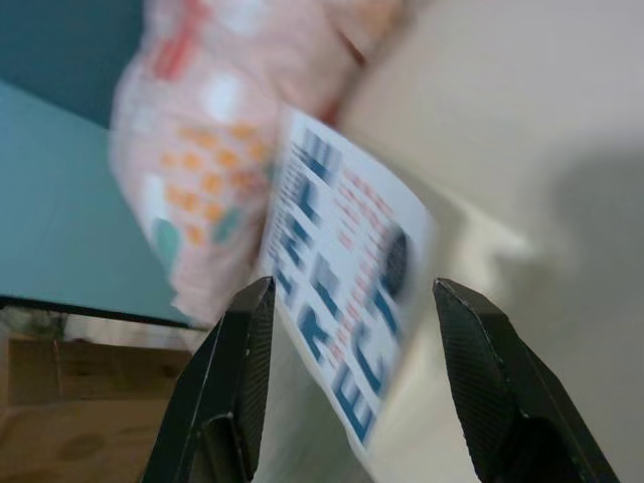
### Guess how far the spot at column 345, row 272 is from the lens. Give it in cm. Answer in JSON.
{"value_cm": 25.6}

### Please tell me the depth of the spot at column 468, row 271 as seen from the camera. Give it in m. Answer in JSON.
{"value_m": 0.225}

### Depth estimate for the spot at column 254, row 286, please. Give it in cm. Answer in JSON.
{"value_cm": 10.3}

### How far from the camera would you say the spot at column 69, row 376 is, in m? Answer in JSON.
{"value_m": 0.902}

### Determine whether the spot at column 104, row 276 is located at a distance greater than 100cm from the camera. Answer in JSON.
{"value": false}

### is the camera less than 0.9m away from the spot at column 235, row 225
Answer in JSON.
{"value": true}

